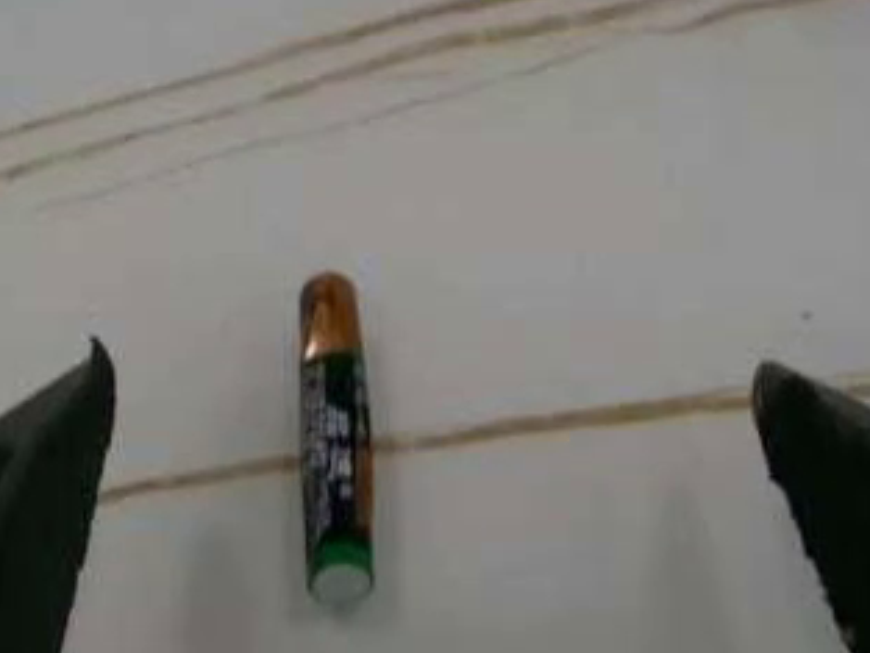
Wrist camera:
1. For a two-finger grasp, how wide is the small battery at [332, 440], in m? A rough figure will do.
0.01 m
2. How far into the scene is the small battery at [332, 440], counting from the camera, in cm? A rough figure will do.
14 cm
